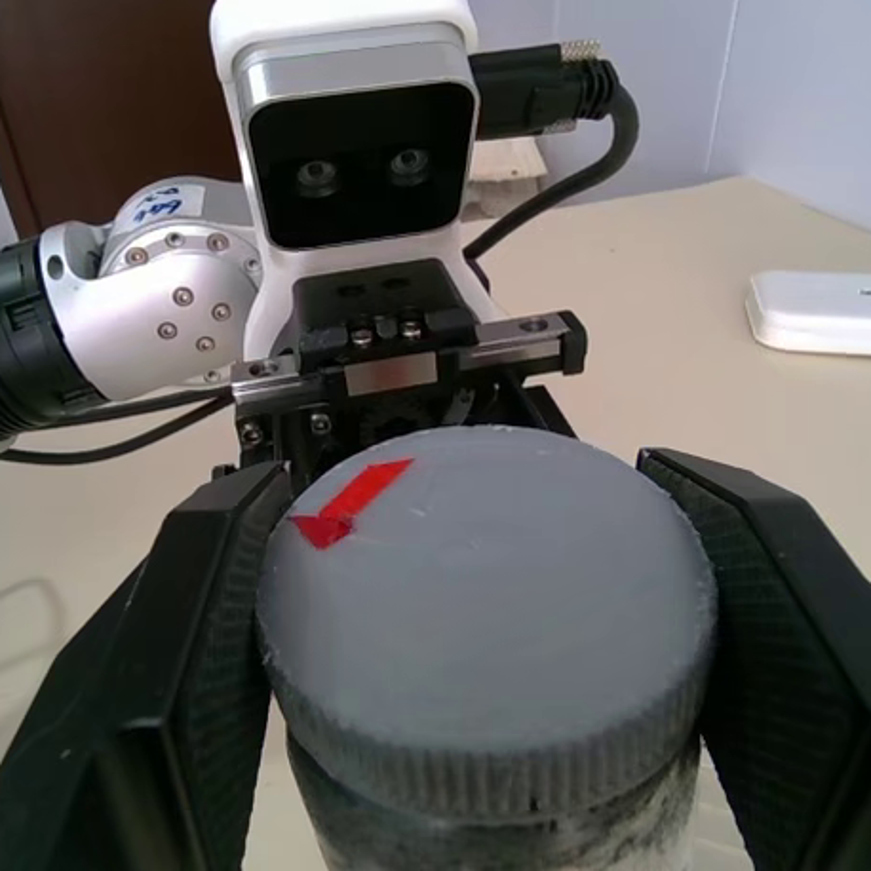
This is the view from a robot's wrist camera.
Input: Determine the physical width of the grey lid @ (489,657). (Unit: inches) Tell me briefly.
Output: Side to side, the width of the grey lid @ (489,657) is about 1.7 in.
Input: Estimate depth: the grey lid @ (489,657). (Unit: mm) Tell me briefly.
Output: Along the camera's viewing axis, the grey lid @ (489,657) is 69 mm out.
